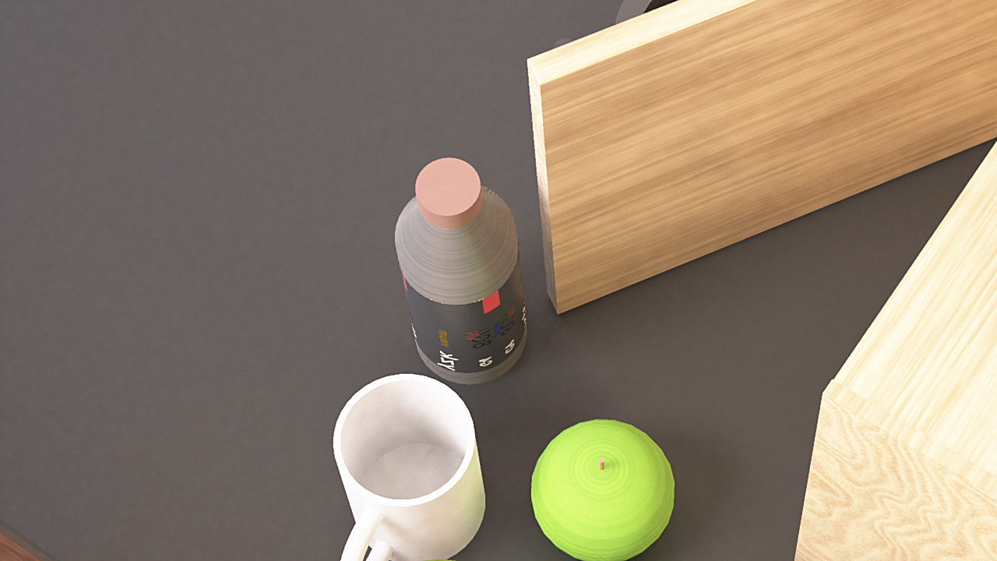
The straight-line distance between the bottle at (461,274) and the spot at pixel (476,160) is eighteen centimetres.
The range from the camera to the bottle at (461,274) is one hundred fifteen centimetres.
Comparing the spot at pixel (454,197) with the spot at pixel (205,0), the object at greater depth is the spot at pixel (205,0).
From the viewpoint of this photo, the spot at pixel (921,45) is one hundred seventeen centimetres away.
The photo places the spot at pixel (378,405) at a depth of one hundred nineteen centimetres.
